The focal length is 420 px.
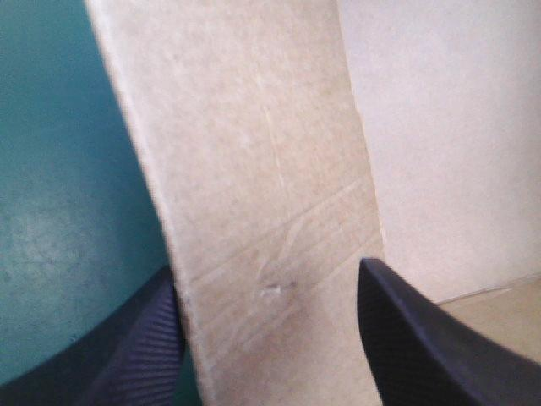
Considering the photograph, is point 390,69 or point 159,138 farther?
point 390,69

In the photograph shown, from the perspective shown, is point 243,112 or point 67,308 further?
point 67,308

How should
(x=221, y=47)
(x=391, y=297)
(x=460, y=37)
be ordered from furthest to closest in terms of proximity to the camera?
(x=460, y=37)
(x=221, y=47)
(x=391, y=297)

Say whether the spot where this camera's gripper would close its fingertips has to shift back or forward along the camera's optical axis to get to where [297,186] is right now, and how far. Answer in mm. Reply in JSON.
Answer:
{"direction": "forward", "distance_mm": 31}

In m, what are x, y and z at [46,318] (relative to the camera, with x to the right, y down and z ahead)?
(-0.111, 0.068, 0.212)

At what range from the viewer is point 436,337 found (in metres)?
0.08

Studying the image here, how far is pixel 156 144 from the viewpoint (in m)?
0.10

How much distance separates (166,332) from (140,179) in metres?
0.12

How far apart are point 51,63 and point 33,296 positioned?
0.11 metres

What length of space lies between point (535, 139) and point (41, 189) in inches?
9.52

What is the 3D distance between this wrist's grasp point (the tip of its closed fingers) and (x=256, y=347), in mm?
20

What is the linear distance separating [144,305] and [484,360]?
6.6 cm

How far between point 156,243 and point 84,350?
0.447 ft

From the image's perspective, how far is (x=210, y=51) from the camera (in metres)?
0.12

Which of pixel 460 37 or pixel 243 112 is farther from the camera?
pixel 460 37

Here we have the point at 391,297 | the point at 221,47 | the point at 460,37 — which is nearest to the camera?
the point at 391,297

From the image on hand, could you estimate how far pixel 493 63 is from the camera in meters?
0.20

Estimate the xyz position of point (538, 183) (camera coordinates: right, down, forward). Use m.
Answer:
(0.137, 0.000, 0.214)

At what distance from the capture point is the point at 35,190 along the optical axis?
0.661ft

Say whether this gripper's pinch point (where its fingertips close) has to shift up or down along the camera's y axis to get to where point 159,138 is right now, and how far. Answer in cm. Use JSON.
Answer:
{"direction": "up", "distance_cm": 4.2}

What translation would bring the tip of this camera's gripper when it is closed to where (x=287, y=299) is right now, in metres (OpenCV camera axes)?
(0.005, 0.008, 0.021)

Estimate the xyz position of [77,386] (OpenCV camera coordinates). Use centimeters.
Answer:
(-2.9, 3.1, 6.4)

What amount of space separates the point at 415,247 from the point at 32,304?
19.5 cm

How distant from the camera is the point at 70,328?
21.4cm

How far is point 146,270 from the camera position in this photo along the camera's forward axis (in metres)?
0.21

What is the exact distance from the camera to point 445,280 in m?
0.22

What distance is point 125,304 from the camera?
0.09m
